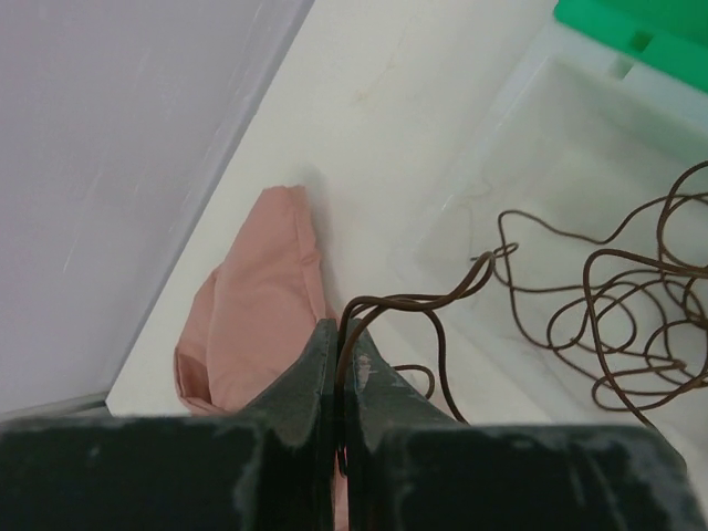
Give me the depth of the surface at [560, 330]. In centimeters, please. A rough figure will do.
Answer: 25 cm.
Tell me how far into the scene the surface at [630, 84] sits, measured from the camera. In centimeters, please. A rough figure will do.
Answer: 17 cm.
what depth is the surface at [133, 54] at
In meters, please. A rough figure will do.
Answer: 0.33 m.
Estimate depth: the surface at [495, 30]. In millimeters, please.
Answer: 277 mm.
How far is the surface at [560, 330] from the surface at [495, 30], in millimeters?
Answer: 175 mm.
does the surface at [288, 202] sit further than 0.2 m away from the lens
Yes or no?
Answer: Yes.
